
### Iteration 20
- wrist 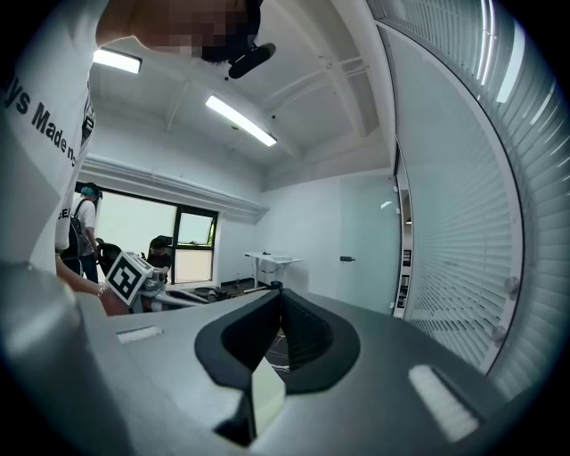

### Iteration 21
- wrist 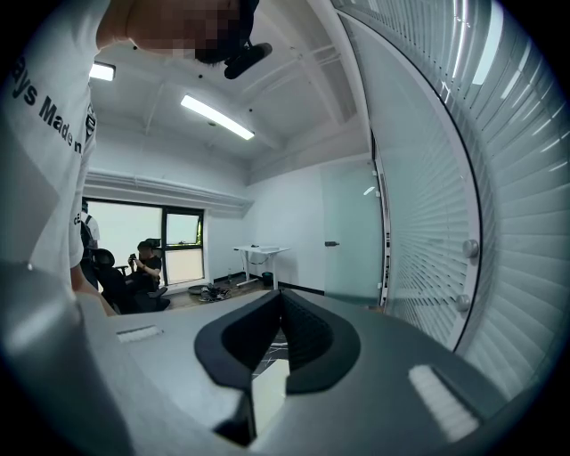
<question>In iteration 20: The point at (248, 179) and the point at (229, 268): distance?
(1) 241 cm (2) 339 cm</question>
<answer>1</answer>
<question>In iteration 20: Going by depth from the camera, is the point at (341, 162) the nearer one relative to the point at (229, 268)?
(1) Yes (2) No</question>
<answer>1</answer>
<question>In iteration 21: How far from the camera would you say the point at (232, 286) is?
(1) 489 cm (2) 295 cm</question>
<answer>2</answer>
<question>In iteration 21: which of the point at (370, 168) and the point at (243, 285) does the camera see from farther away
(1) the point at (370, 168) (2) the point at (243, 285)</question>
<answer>2</answer>
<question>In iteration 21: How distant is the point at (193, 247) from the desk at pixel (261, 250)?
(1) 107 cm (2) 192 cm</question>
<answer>2</answer>
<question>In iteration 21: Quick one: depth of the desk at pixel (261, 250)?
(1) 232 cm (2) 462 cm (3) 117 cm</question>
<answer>1</answer>
